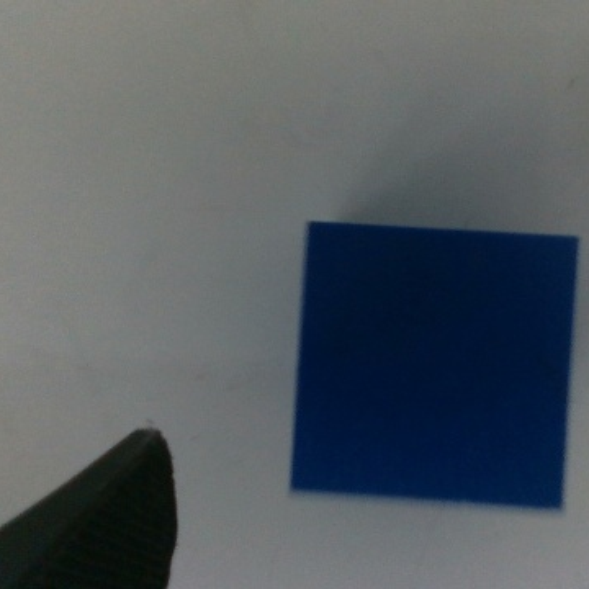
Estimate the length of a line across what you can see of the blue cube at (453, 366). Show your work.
Actual size ≈ 5.1 cm
Opposite edges: (299, 357), (570, 373)
Size in pixels = √((570 - 299)² + (373 - 357)²) = 271 px
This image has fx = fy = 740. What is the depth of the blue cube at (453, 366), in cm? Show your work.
Distance = focal length · actual size / size in pixels = 740 · 5.1 / 271 = 13.9 cm
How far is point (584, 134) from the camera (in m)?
0.181
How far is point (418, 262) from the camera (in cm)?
13.9
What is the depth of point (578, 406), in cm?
18.3
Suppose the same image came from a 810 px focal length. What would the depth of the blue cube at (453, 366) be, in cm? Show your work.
Distance = focal length · actual size / size in pixels = 810 · 5.1 / 271 = 15.2 cm
